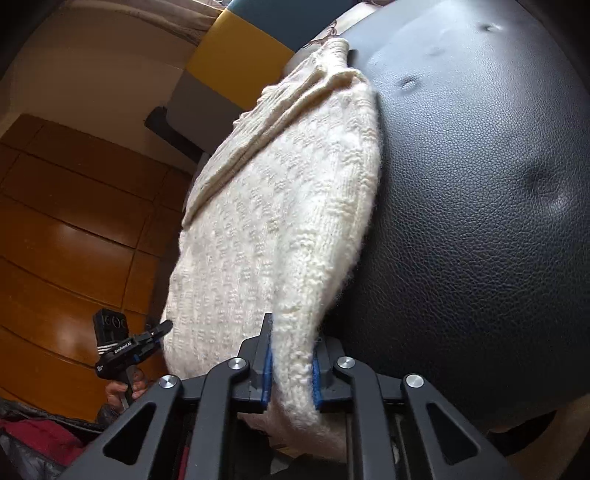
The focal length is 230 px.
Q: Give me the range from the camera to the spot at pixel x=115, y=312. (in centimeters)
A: Maybe 33.0 centimetres.
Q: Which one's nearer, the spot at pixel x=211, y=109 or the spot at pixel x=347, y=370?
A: Closer: the spot at pixel x=347, y=370
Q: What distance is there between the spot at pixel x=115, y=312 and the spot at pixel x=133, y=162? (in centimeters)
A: Roughly 153.2 centimetres in a straight line.
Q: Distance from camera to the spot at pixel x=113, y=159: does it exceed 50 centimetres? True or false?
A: True.
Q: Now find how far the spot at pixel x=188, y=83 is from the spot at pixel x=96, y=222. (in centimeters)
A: Roughly 99.7 centimetres in a straight line.
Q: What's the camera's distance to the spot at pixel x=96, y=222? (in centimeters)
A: I'd estimate 103.5 centimetres.
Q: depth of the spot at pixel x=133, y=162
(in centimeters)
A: The spot at pixel x=133, y=162 sits about 131.1 centimetres away.
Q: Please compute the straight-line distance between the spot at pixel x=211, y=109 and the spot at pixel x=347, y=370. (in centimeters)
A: About 122.2 centimetres apart.
